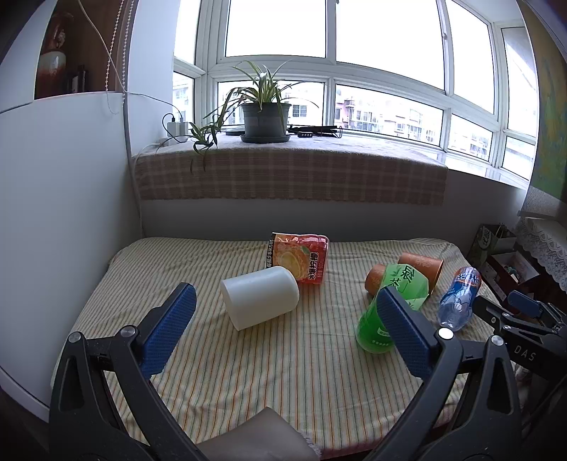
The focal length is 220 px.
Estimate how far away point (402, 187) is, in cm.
54.5
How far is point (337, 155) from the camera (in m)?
0.51
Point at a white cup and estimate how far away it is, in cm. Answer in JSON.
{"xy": [260, 297], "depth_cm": 26.7}
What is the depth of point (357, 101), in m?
1.12
